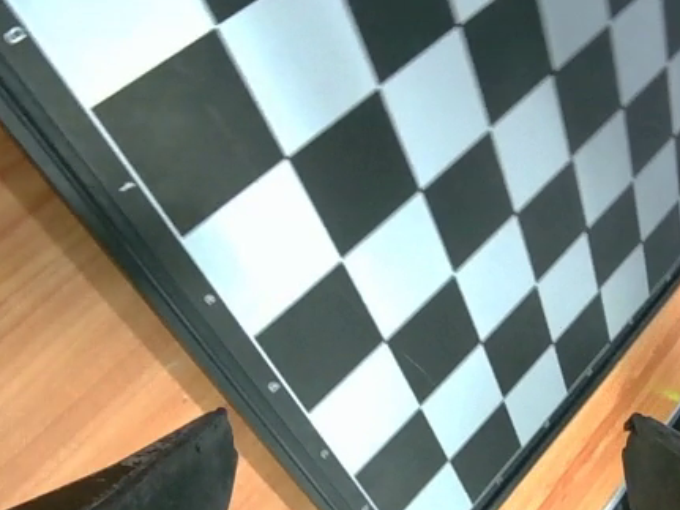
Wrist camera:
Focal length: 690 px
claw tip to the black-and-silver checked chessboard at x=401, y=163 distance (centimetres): 9.4
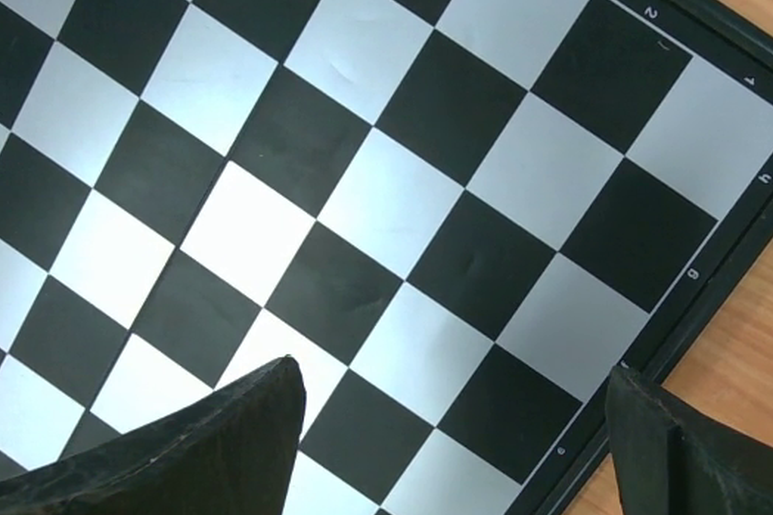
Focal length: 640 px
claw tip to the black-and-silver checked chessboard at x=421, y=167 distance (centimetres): 8.1
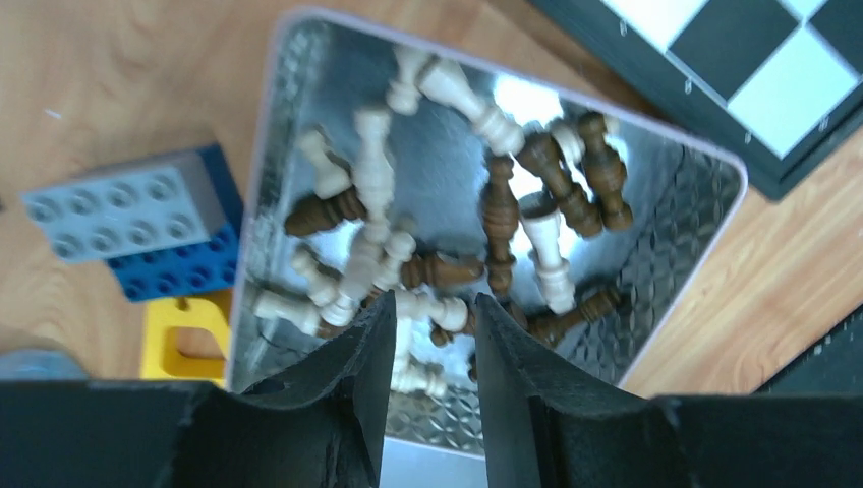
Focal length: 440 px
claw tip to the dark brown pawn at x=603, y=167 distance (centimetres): 9.0
